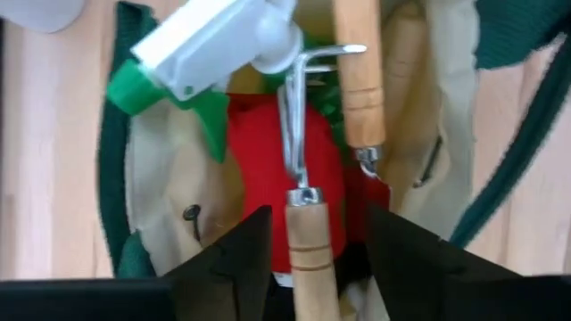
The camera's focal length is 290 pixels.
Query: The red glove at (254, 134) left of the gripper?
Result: yes
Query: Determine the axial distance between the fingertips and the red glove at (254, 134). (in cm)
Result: 3.4 cm
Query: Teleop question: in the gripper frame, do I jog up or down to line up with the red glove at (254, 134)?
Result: up
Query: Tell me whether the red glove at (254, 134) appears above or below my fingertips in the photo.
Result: above
